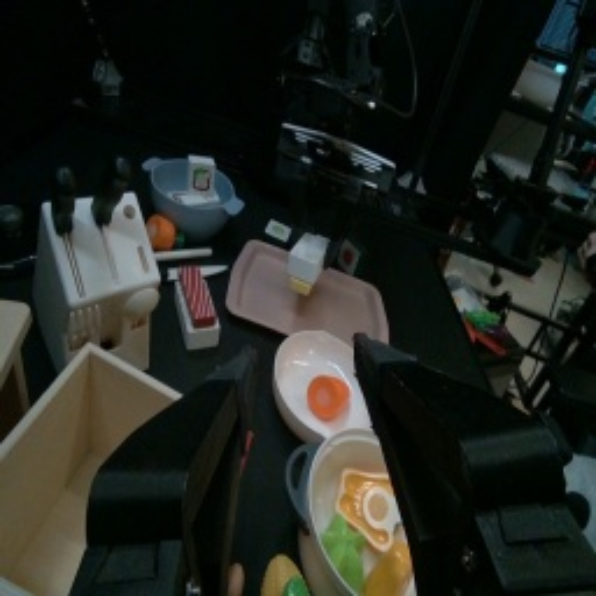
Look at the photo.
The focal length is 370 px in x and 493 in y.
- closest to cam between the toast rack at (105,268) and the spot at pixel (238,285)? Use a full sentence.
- Comparing the toast rack at (105,268) and the spot at pixel (238,285), the smaller distance from the camera belongs to the toast rack at (105,268).
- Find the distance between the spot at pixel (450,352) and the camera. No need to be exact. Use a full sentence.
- The distance between the lens and the spot at pixel (450,352) is 55 centimetres.
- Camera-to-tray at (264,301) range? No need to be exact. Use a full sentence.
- Looking through the camera, the tray at (264,301) is about 50 centimetres away.
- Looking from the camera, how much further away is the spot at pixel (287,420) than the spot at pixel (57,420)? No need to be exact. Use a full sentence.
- The additional distance from the camera to the spot at pixel (287,420), beyond the spot at pixel (57,420), is 14 centimetres.
